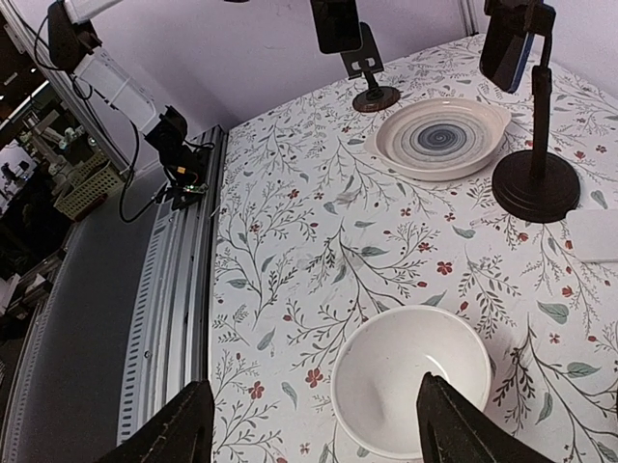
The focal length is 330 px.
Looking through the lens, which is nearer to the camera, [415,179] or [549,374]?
[549,374]

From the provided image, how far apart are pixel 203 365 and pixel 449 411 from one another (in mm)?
337

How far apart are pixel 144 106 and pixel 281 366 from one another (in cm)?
49.9

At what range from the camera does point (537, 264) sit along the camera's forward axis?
27.1 cm

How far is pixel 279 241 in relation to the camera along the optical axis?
1.423 ft

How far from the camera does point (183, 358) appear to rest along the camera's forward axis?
0.36 m

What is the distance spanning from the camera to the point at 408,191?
15.88 inches

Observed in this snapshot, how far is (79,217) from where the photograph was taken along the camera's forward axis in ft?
2.74

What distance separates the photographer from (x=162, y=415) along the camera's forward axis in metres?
0.07

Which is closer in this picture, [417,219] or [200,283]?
[417,219]

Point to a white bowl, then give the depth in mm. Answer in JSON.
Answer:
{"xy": [410, 390], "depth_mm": 242}

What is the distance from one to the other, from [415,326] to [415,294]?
6.7cm

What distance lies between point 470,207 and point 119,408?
51.1 centimetres

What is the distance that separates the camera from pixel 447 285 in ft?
0.99

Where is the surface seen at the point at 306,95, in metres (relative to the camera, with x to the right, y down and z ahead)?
(-0.008, -0.314, 0.724)

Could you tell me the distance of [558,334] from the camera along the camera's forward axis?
221 millimetres

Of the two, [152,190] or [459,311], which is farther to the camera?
[152,190]

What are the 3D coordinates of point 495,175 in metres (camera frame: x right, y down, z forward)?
(0.224, -0.066, 0.351)
